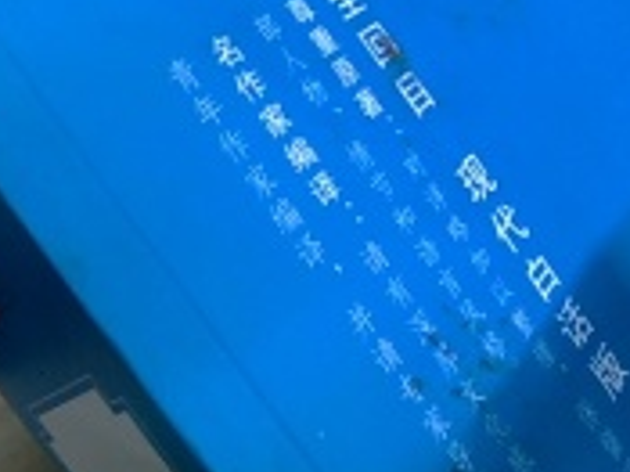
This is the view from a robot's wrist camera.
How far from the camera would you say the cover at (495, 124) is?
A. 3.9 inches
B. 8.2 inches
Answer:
A
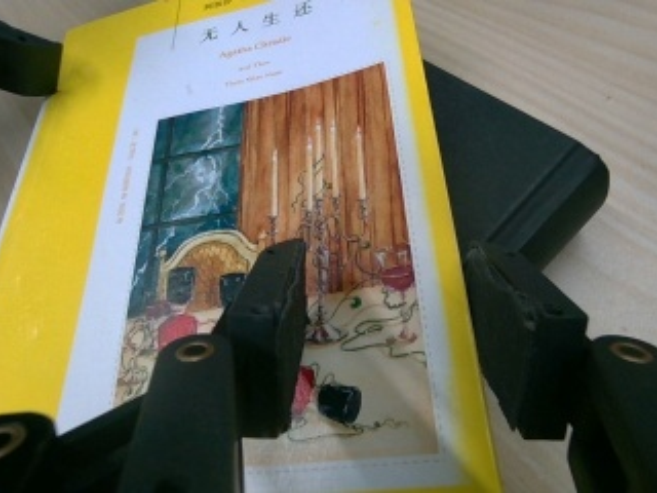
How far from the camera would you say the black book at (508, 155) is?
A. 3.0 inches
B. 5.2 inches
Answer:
B
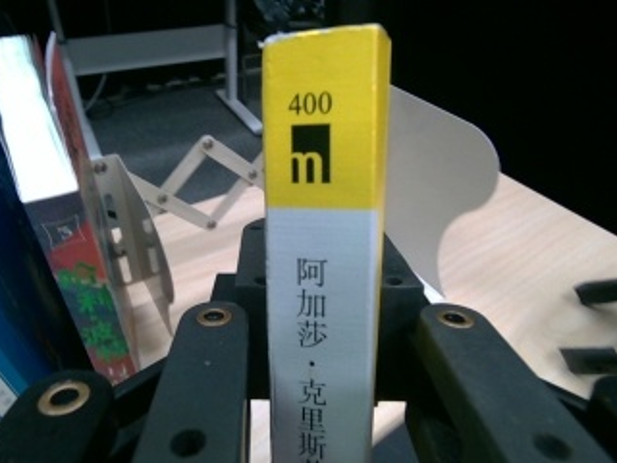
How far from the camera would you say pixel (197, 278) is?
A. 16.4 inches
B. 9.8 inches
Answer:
A
